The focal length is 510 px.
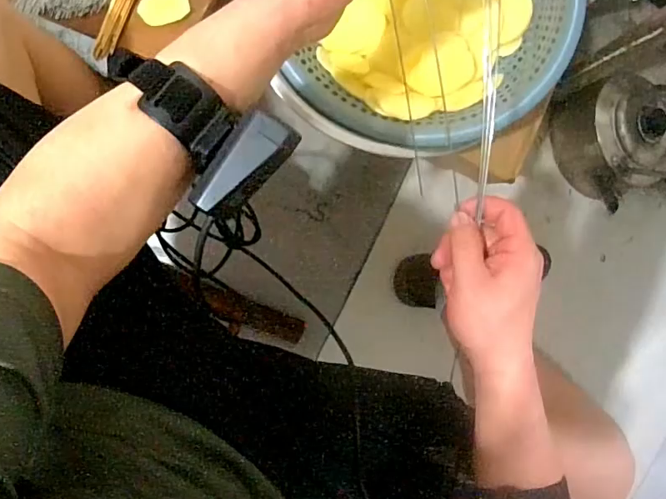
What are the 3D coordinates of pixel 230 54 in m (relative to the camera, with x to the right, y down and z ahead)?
(-0.058, -0.112, 0.275)

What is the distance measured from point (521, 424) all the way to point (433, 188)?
1.701ft

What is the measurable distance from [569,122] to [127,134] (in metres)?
0.700

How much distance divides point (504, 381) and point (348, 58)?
1.227 feet

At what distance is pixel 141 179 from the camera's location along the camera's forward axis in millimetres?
271

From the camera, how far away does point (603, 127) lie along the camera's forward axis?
0.691 meters

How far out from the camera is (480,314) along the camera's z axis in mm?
338

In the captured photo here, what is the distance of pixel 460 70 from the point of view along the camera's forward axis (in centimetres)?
51.6

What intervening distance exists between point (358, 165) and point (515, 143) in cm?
27.6

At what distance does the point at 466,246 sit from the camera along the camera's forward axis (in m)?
0.354

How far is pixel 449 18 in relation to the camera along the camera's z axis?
0.502 metres

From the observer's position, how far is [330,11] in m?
0.289

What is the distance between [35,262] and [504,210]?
30.7 centimetres

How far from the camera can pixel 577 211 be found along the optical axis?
836 mm

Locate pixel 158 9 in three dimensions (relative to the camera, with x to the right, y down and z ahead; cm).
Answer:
(-18.0, -25.2, 47.2)

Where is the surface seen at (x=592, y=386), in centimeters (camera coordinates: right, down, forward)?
(50.3, 26.8, 86.9)

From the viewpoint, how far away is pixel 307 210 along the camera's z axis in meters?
0.802
